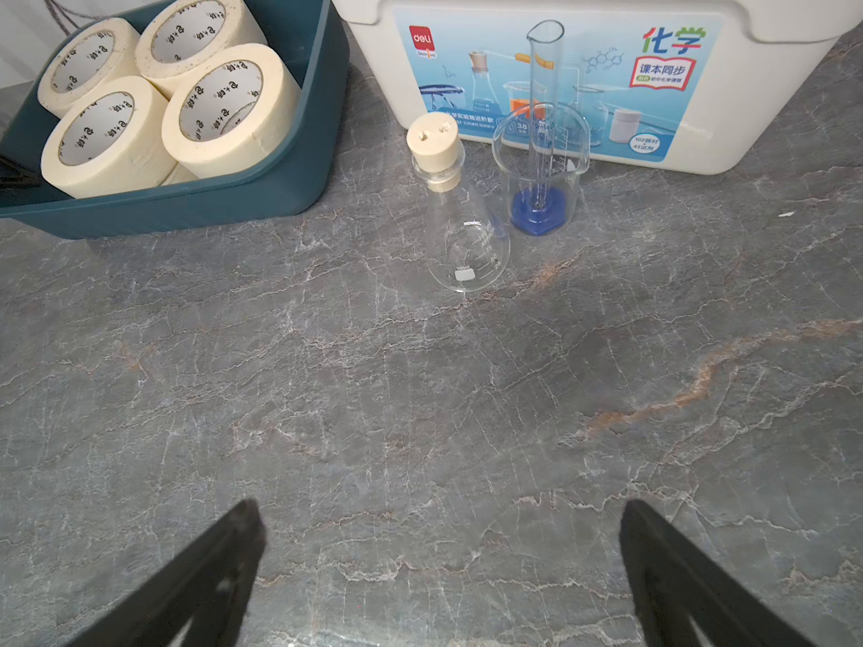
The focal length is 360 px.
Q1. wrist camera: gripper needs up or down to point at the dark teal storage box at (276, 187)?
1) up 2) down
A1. 1) up

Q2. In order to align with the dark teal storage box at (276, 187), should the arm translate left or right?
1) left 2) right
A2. 1) left

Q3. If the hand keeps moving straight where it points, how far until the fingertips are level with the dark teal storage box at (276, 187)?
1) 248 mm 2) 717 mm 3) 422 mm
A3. 1) 248 mm

